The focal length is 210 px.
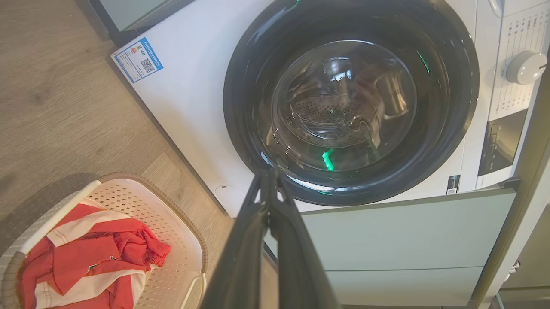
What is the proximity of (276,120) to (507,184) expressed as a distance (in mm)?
587

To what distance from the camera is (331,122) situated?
0.491m

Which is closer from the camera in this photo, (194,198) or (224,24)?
(224,24)

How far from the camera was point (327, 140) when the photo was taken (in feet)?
1.696

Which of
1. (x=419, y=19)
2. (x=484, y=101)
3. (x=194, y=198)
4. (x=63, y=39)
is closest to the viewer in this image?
(x=419, y=19)

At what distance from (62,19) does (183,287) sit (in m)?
0.620

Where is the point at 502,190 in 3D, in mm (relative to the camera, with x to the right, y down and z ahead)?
(577, 107, 503)

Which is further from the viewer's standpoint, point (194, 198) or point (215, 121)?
point (194, 198)

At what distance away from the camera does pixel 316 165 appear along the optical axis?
1.743 ft

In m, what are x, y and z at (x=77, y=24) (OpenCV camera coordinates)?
(-0.439, -0.278, 0.447)

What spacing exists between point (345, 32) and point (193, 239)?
0.501 metres

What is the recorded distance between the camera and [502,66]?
33.5 centimetres

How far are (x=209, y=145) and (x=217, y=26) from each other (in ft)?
0.968

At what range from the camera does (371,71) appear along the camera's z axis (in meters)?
0.402

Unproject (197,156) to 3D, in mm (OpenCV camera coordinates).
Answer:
(-222, 23, 613)

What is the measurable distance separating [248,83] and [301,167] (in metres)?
0.240

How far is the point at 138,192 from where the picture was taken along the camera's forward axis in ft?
1.266

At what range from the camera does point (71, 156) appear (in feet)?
1.304

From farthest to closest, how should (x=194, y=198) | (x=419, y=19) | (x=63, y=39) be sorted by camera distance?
(x=194, y=198) → (x=63, y=39) → (x=419, y=19)

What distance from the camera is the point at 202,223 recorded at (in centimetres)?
67.9

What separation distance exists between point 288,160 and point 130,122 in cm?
40.4

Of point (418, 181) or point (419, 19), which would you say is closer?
point (419, 19)

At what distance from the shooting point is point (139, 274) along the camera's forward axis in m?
0.359
